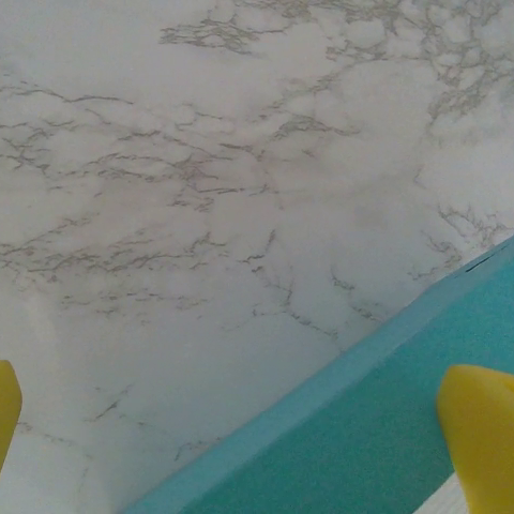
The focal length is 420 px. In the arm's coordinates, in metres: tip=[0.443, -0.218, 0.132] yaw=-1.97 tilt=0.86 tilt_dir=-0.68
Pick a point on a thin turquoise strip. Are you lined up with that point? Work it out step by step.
Thin turquoise strip: at (350, 443)
Spot straight below the gripper: (154, 384)
Gap right in the image ≈ 0.024 m
Gap up in the image ≈ -0.011 m
Image right, in the arm's axes = (cos(yaw), sin(yaw)) = (cos(-1.97), sin(-1.97)) = (-0.389, -0.921)
Image up, in the arm's axes = (-sin(yaw), cos(yaw)) = (0.921, -0.389)
Move = gap right * image right + gap up * image up = 0.024 * (-0.389, -0.921) + (-0.011) * (0.921, -0.389) = (-0.019, -0.018) m
Goal = tip + move = (0.443, -0.218) + (-0.019, -0.018) = (0.424, -0.236) m
Distance to move = sqrt((-0.019)^2 + (-0.018)^2) = 0.026 m
Lined up (within 0.02 m)? 0.026 >= 0.02, so no
